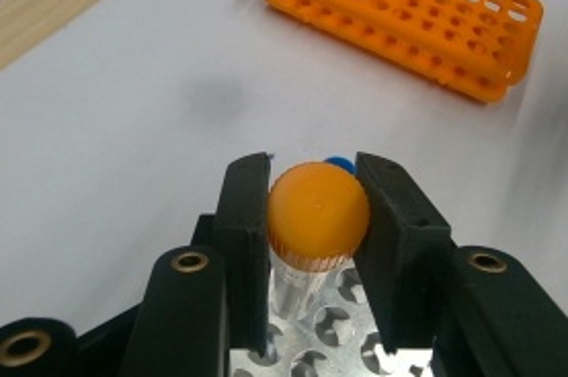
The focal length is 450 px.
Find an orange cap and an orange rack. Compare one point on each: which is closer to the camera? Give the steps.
Orange cap: pixel (316, 199), depth ≈ 9.0 cm
Orange rack: pixel (450, 23), depth ≈ 38.1 cm
Compare the depths: 9.0 < 38.1
Closer to the camera: orange cap
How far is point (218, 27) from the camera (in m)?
0.417
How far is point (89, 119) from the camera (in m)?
0.343
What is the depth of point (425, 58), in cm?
39.4
